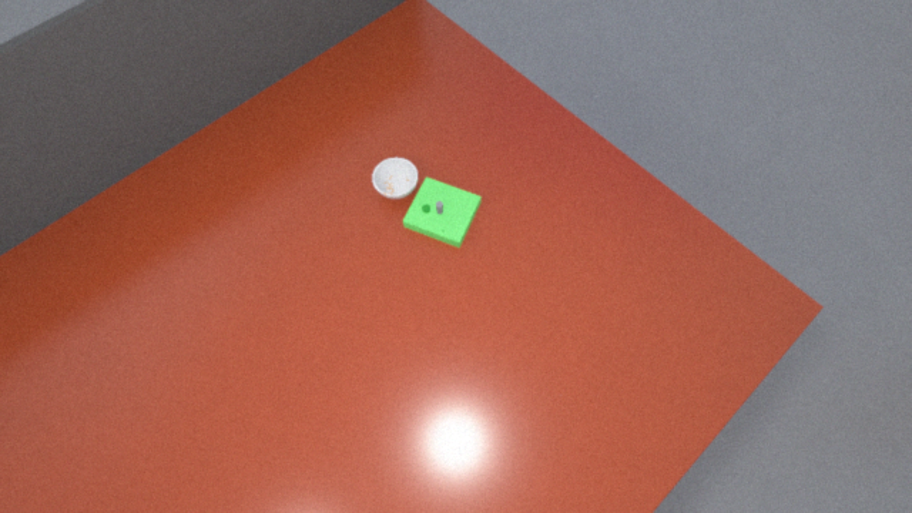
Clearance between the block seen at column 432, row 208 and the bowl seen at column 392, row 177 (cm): 1.0
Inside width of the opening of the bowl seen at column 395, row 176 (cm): 7.9
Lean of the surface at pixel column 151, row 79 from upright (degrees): 0
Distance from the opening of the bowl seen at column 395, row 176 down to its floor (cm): 3.7
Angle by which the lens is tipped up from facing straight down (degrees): 24
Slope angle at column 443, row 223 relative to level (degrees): 0
